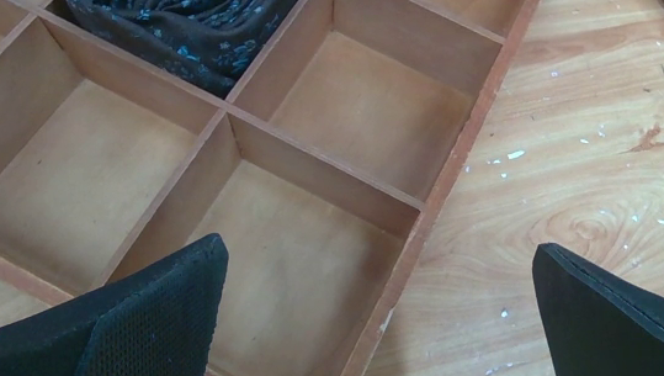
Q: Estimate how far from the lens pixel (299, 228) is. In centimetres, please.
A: About 23.6 cm.
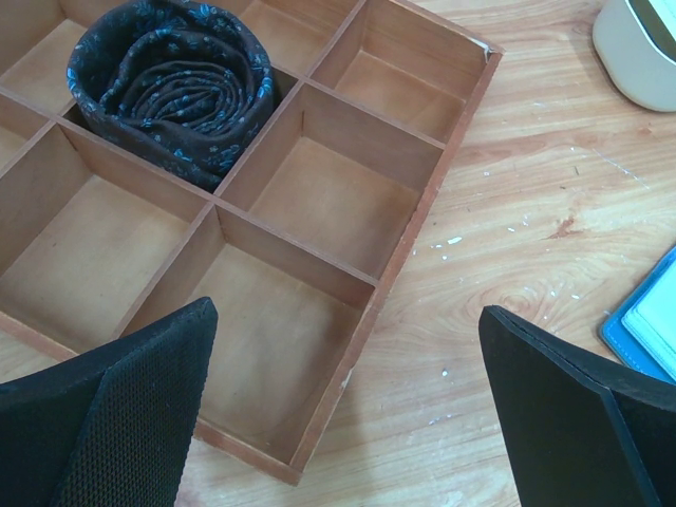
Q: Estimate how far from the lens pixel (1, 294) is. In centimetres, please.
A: About 22.4 cm.
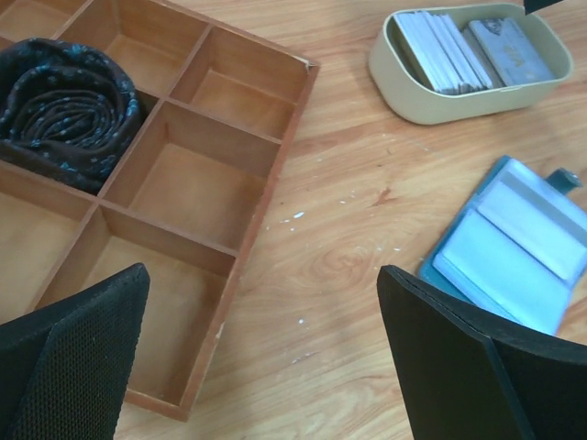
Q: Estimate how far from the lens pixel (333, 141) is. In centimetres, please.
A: About 33.5 cm.
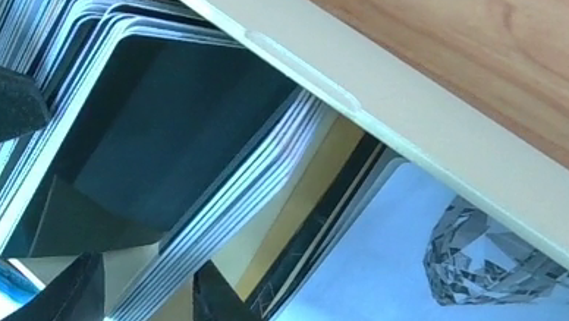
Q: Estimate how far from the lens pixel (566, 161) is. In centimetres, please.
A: About 14.9 cm.
